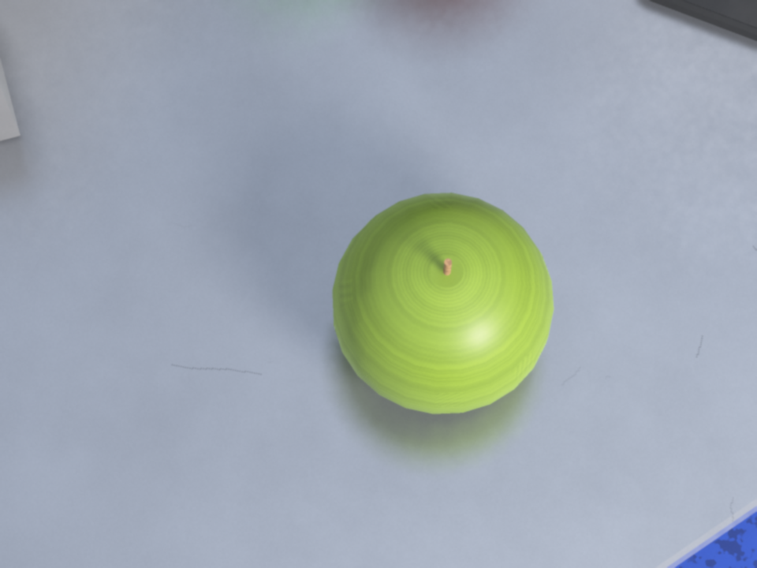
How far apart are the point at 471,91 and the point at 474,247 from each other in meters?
0.111

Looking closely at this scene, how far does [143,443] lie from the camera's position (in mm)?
745

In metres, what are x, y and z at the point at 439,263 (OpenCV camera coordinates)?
(0.020, -0.007, 0.692)

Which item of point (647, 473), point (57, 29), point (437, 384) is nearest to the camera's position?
point (437, 384)

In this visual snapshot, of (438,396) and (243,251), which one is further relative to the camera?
(243,251)

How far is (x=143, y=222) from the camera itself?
771mm

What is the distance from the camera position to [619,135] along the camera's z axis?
78.4 centimetres

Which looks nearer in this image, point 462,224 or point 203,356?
point 462,224

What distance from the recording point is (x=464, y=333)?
2.262ft

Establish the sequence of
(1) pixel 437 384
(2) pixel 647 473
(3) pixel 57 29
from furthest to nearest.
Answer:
(3) pixel 57 29
(2) pixel 647 473
(1) pixel 437 384

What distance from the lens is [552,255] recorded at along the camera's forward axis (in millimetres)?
769

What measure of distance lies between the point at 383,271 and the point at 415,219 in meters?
0.022

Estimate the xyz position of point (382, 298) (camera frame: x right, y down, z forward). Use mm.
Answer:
(1, 5, 694)

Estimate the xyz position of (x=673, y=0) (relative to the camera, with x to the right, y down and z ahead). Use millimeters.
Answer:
(113, -108, 793)

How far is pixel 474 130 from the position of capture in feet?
2.570

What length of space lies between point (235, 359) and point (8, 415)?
84 millimetres

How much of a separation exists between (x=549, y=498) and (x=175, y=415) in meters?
0.137

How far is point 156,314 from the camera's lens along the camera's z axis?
0.760 metres

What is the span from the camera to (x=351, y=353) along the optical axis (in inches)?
28.02

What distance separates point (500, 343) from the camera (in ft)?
2.278

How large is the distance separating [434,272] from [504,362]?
0.129 ft

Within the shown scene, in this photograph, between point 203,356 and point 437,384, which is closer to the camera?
point 437,384

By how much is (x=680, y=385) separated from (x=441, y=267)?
11.6 cm
